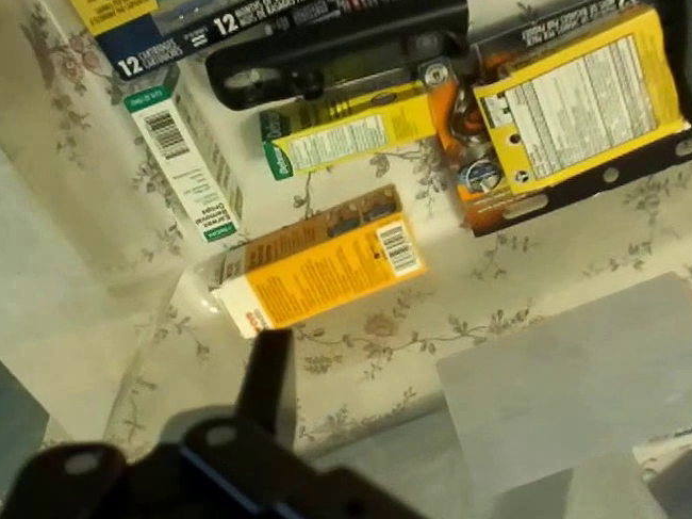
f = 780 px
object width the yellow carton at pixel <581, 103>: 111 mm.
